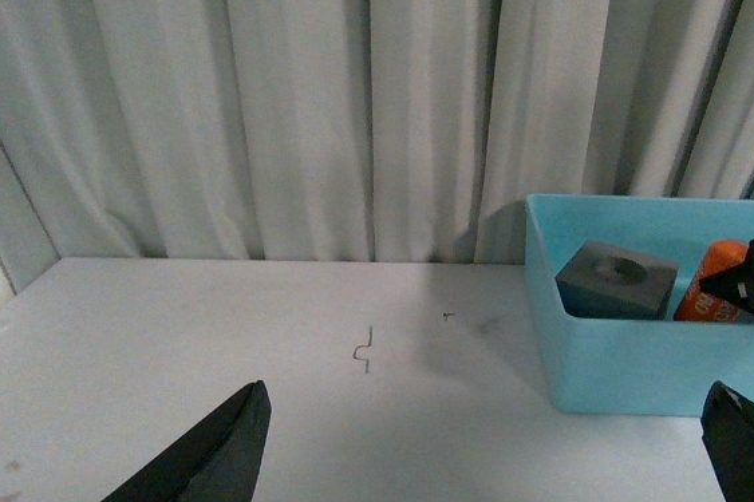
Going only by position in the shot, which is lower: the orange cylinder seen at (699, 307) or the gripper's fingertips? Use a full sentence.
In the shot, the gripper's fingertips appear lower than the orange cylinder seen at (699, 307).
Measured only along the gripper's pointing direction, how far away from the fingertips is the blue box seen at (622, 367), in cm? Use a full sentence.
Looking down the gripper's axis, the fingertips are behind the blue box seen at (622, 367) by 24.4 cm.
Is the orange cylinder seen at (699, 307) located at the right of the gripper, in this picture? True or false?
true
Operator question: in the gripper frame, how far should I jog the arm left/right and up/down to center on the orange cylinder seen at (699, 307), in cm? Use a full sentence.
It's 22.6 cm right and 18.2 cm down in the gripper's frame.
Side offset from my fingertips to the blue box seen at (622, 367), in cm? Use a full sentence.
The arm's lateral step to align the jaws with the blue box seen at (622, 367) is 14.3 cm right.
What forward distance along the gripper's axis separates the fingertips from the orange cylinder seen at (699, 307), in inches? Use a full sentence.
Along the gripper's pointing direction, the orange cylinder seen at (699, 307) lies ahead of the fingertips by 12.0 in.
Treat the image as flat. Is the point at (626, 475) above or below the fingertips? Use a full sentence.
The point at (626, 475) appears below the fingertips in the image.
